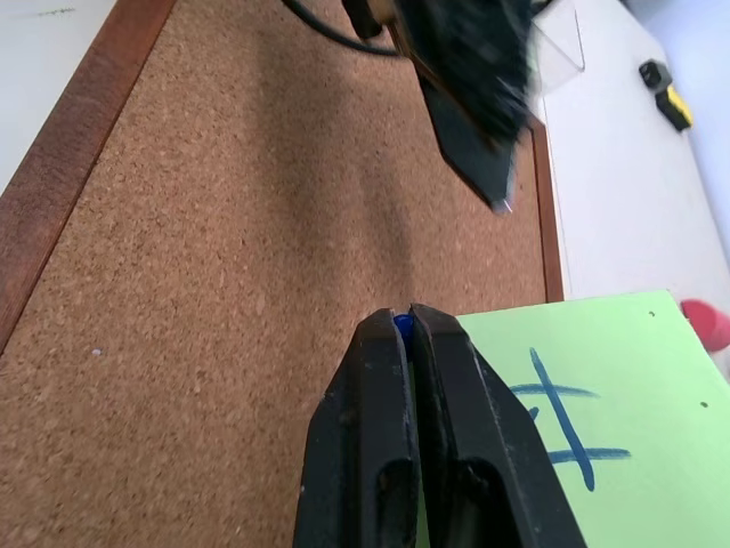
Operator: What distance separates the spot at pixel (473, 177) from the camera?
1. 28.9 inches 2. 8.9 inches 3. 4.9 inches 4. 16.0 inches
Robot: 3
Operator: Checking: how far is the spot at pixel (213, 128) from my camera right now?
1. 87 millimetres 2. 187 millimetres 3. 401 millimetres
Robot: 2
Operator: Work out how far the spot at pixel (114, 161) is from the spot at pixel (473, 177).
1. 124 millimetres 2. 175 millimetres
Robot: 1
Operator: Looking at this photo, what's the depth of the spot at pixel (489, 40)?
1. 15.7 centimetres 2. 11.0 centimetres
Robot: 2
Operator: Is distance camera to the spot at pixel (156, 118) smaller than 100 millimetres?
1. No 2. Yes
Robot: 1
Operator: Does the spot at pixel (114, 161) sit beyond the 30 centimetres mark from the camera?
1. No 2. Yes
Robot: 1
